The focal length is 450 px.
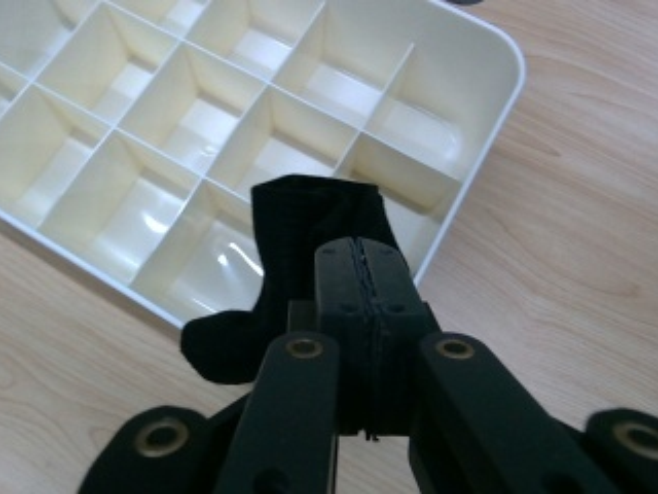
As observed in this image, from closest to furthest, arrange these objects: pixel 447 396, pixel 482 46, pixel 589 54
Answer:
pixel 447 396, pixel 482 46, pixel 589 54

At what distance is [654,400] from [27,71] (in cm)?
43.2

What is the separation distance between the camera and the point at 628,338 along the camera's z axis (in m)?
0.26

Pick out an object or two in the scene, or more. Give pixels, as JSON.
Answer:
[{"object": "cloth", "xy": [303, 258]}]

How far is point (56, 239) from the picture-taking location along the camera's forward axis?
22.8cm

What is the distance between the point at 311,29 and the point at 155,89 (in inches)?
3.79

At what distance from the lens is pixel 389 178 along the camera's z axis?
264 mm

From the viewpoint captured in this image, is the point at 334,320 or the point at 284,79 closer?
the point at 334,320

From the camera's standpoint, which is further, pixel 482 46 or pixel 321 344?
pixel 482 46

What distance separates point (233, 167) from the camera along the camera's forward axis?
10.09 inches

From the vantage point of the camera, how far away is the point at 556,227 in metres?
0.27

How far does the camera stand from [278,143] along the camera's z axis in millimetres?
284

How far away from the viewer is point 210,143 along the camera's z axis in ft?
0.93

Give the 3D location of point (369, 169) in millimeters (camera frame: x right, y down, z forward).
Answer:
(24, -46, 269)

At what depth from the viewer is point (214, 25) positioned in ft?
0.89

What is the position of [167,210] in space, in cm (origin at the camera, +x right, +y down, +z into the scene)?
(-9.9, -2.2, 27.0)

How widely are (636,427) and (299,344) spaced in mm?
47

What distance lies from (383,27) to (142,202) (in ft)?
0.58
